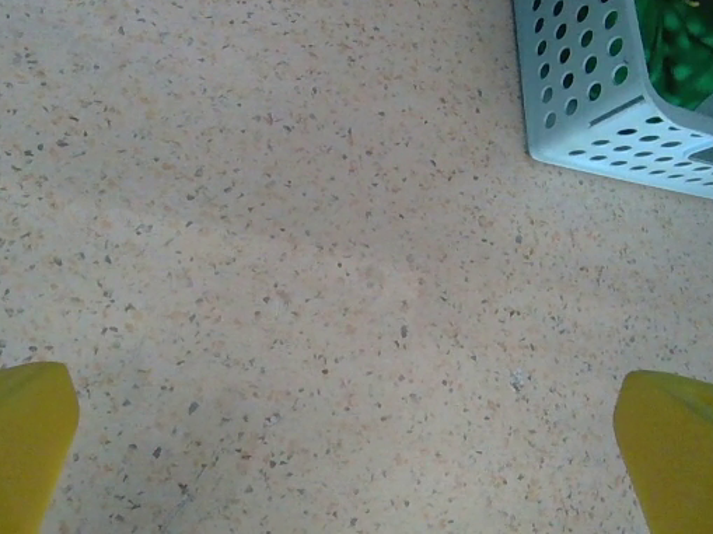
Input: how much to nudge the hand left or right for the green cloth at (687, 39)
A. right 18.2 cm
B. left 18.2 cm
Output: A
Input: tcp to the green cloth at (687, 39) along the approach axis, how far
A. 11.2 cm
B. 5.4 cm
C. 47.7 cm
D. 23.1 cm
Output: D
